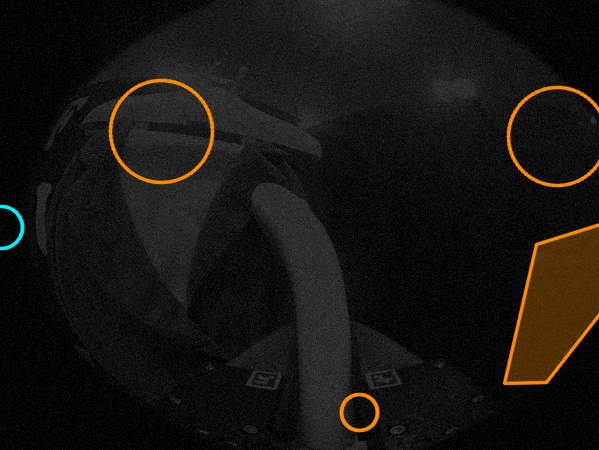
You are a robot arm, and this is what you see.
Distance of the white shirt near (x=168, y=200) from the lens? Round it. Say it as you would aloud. seventeen centimetres
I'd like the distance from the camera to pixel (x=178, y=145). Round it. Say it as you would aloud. seventeen centimetres
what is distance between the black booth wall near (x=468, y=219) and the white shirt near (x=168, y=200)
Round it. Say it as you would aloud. sixty-three centimetres
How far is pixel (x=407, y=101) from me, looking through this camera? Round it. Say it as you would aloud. sixty centimetres
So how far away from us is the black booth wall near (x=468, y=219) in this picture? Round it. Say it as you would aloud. forty-two centimetres
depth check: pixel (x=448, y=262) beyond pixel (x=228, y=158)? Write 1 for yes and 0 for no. 1
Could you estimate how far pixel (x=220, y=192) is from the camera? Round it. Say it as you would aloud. nineteen centimetres
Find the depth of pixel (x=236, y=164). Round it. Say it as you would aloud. twenty centimetres
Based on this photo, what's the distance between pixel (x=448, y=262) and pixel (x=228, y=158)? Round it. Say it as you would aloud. fifty-eight centimetres
